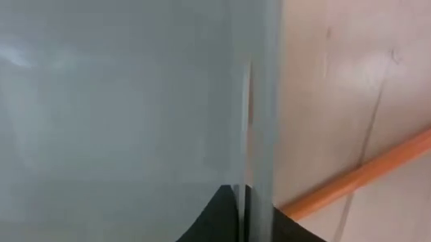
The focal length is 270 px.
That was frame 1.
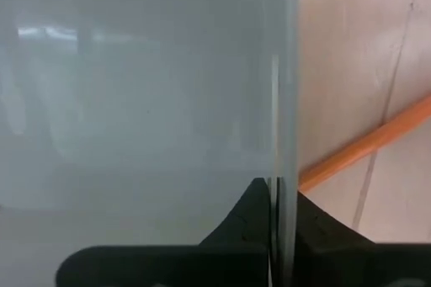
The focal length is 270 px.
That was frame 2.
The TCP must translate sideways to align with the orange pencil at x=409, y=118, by 6.1 cm right.
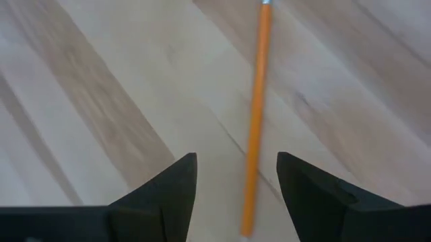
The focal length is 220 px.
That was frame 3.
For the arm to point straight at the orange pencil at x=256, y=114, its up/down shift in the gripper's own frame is 0.7 cm up.
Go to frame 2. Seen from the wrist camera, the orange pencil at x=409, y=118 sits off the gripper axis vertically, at 2.4 cm up.
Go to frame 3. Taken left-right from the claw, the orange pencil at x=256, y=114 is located 1.7 cm right.
